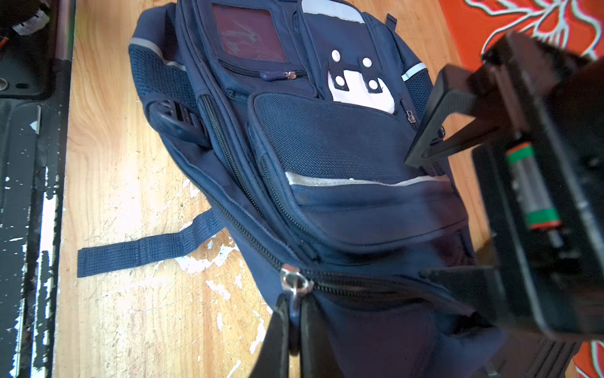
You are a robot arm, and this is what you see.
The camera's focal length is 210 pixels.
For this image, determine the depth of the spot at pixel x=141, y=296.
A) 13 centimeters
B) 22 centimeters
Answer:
B) 22 centimeters
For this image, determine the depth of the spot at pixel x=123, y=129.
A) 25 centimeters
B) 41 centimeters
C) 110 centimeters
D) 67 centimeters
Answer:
A) 25 centimeters
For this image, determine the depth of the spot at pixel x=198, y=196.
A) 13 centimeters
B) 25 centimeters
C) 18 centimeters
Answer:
B) 25 centimeters
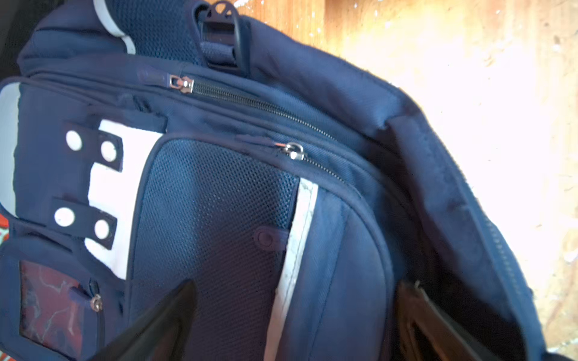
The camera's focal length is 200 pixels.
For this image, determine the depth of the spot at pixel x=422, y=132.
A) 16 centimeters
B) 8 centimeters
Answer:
B) 8 centimeters
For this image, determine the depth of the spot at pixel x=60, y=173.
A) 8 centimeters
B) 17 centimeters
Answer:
B) 17 centimeters
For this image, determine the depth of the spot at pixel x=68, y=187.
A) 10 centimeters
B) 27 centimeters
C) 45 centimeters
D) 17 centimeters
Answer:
D) 17 centimeters
